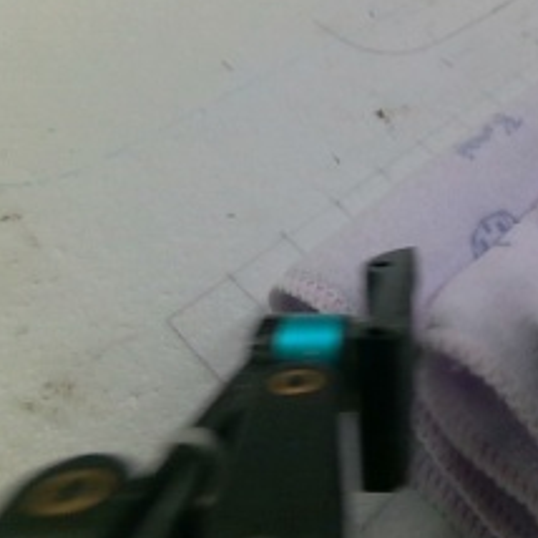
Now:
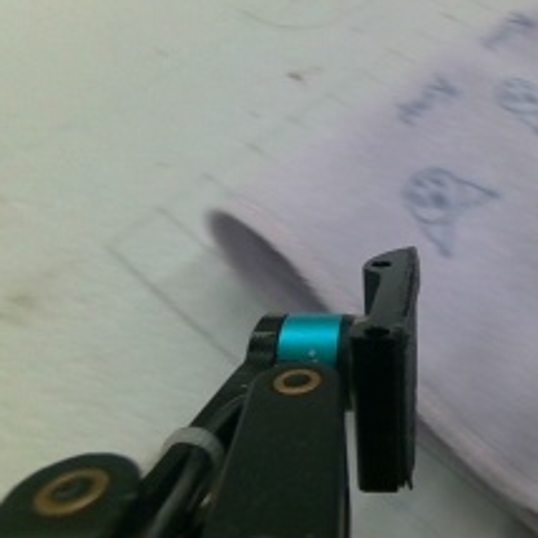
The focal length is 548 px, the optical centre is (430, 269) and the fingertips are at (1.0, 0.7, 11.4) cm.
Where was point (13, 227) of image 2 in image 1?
[51, 284]
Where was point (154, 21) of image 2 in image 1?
[218, 23]
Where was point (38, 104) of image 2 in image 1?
[81, 117]
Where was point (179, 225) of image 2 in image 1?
[251, 298]
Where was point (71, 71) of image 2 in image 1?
[120, 78]
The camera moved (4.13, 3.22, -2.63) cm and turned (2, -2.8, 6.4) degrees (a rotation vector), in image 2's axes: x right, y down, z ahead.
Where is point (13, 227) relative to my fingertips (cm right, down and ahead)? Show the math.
Match in image 1: (51, 284)
Lens distortion: small
With the camera's turn undone = (51, 284) rotated by (-2, 2.8, -6.4) degrees = (93, 342)
Disparity in y = 342 − 227 = 115 px
Pixels from centre = 342 − 269 = 73 px
Depth = (focal length × move down − pixels from centre × move ahead) / disparity = (548 × 3.22 − 73 × (-2.63)) / 115 = (1764.56 − (-191.99)) / 115 = 1956.55 / 115 = 17.0 cm
Right of the camera ≈ -13.1 cm
Down from the camera ≈ -1.3 cm
Offset = (right, down, depth) − fingertips = (-13.1, -1.3, 17.0) − (1.0, 0.7, 11.4) = (-14.1, -2.0, 5.6) cm
Between the fingers? no
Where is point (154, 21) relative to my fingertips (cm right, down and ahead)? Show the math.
Match in image 1: (218, 23)
Lens distortion: small
With the camera's turn undone = (218, 23) rotated by (-2, 2.8, -6.4) degrees = (227, 73)
Disparity in x = 227 − 154 = 73 px
Pixels from centre = 227 − 430 = -203 px
Depth = (focal length × move right − pixels from centre × move ahead) / disparity = (548 × 4.13 − (-203) × (-2.63)) / 73 = (2263.24 − 533.89) / 73 = 1729.35 / 73 = 23.7 cm
Right of the camera ≈ -12.1 cm
Down from the camera ≈ -10.9 cm
Offset = (right, down, depth) − fingertips = (-12.1, -10.9, 23.7) − (1.0, 0.7, 11.4) = (-13.1, -11.6, 12.3) cm
Between the fingers? no
